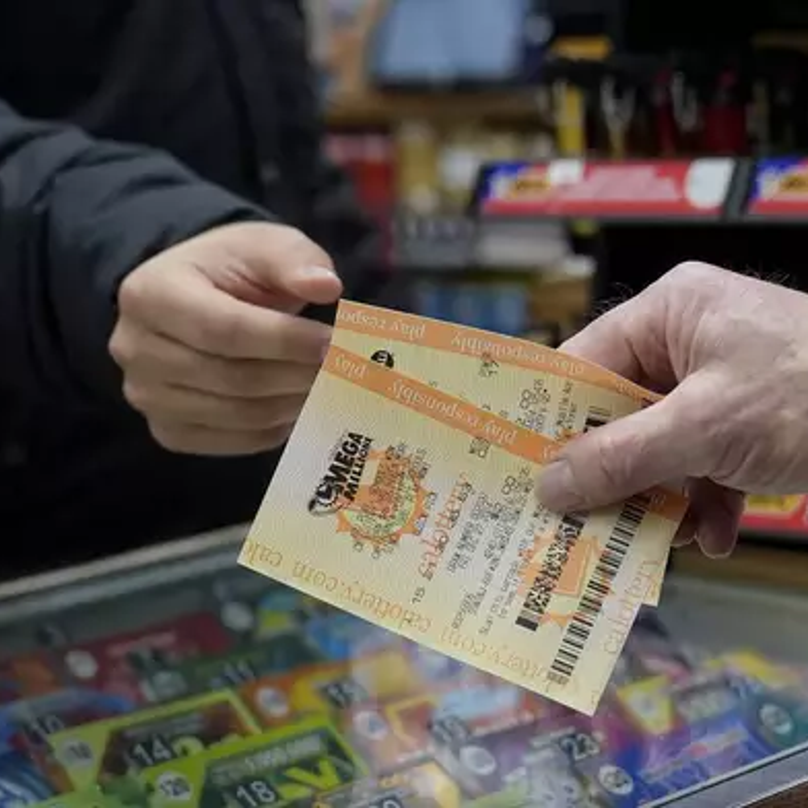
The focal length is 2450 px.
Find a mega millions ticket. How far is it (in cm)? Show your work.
Position in the image: (454, 530)
Edge pixels: (289, 444), (631, 621)
Apparent size = sqrt((631 - 289)**2 + (621 - 444)**2) = 385 px
Physical size ~ 13.2 cm
Depth = focal length * physical size / apparent size = 2450 * 13.2 / 385 = 84.0 cm
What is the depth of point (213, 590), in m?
1.103
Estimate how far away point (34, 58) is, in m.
1.205
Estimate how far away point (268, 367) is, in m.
0.975
